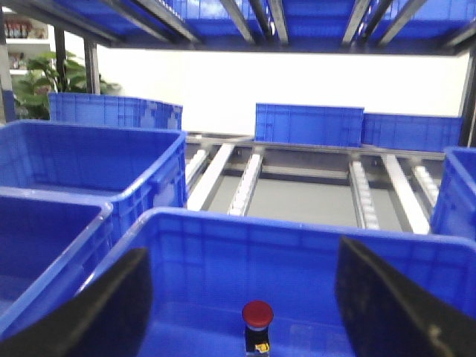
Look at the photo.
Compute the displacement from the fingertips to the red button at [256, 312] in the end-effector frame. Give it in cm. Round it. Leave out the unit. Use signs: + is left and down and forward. -2, 25, 26
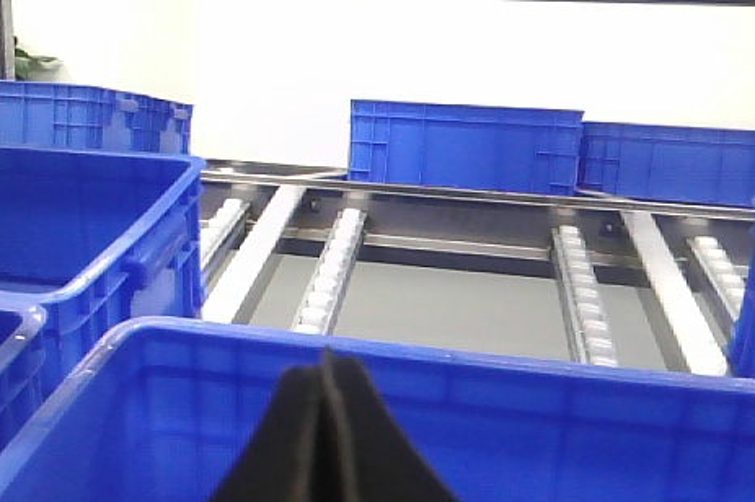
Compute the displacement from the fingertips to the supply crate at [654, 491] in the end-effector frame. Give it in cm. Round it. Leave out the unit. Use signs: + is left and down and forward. -20, 26, 30
